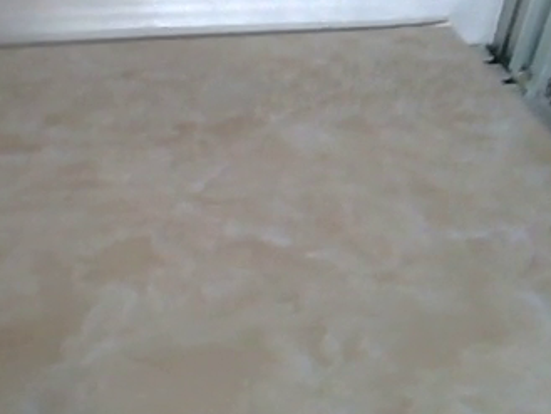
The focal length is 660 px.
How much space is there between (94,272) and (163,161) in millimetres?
88

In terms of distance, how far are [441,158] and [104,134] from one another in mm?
190

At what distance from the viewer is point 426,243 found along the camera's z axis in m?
0.320

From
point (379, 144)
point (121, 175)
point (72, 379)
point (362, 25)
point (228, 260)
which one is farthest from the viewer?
point (362, 25)

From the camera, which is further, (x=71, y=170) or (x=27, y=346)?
(x=71, y=170)

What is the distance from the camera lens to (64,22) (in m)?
0.456

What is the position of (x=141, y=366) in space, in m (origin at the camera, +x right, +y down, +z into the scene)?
(-0.053, 0.062, 0.254)

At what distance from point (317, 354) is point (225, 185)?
4.51 inches

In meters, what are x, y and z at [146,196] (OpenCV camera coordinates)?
(-0.066, -0.005, 0.333)

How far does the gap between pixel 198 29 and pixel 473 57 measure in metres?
0.196

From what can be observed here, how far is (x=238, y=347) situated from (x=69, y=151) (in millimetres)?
163

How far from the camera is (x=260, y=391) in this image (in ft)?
0.819

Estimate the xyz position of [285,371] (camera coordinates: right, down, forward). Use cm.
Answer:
(0.4, 6.4, 25.7)

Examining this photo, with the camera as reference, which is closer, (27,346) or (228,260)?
(27,346)

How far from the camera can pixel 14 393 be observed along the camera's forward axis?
0.788 feet

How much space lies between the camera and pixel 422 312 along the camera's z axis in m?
0.286

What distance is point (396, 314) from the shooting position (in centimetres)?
28.4

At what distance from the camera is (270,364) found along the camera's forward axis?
260mm

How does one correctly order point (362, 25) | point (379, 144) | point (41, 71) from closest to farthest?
point (379, 144) → point (41, 71) → point (362, 25)

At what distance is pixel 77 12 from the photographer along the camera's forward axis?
1.490ft

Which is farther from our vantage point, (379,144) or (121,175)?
(379,144)

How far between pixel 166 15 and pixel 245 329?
0.279m

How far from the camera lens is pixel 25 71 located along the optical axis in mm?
422
